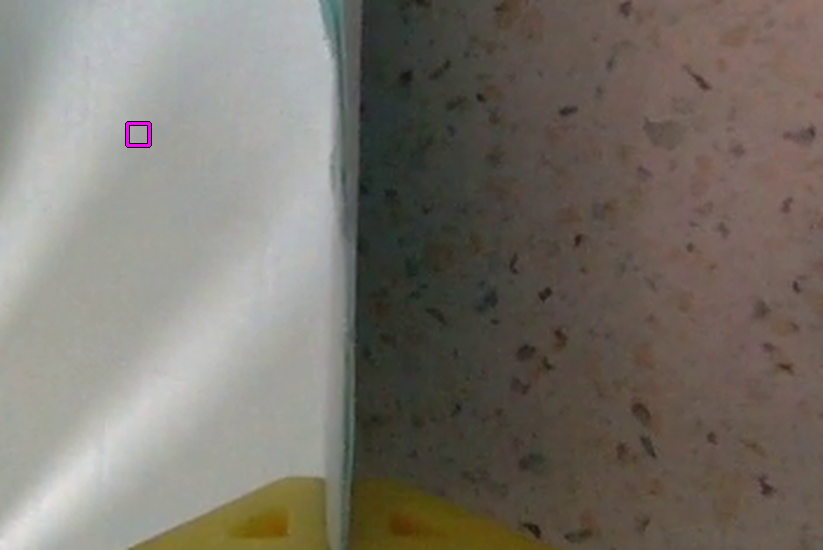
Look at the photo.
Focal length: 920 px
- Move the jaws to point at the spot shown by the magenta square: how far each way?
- Left: 3.2 centimeters; up: 1.5 centimeters.
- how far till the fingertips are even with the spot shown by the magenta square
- Roughly 6.8 centimeters.
